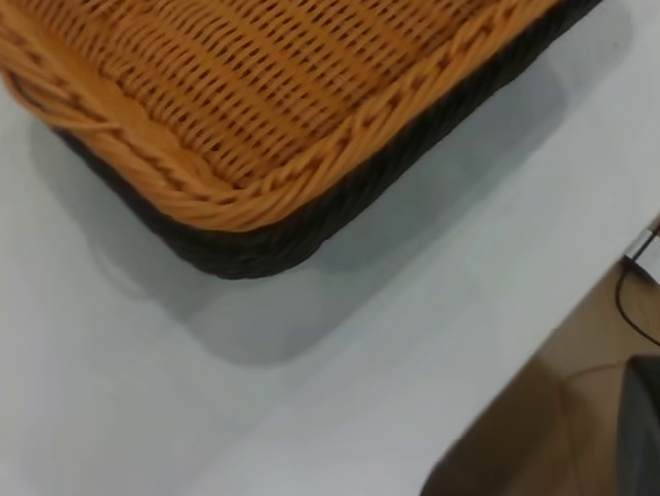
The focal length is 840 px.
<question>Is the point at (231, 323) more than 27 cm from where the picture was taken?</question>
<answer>Yep</answer>
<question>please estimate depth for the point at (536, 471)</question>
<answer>That's 114.6 cm.</answer>
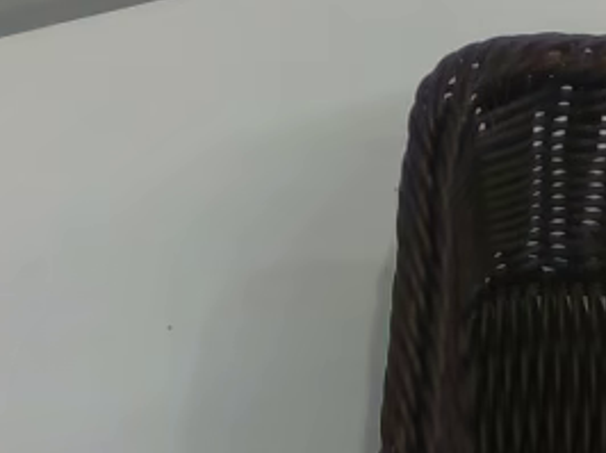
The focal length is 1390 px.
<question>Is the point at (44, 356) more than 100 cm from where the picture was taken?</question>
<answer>Nope</answer>
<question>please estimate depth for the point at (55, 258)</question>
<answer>That's 54.7 cm.</answer>
